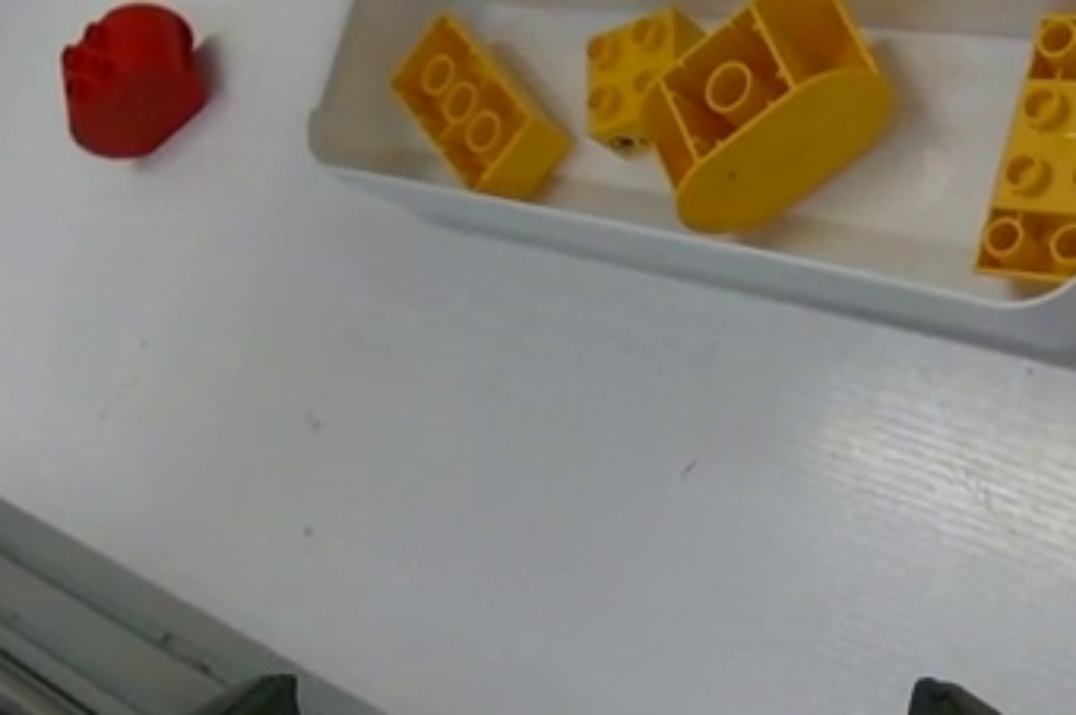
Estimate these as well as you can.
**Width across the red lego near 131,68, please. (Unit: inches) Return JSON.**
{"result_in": 2.2}

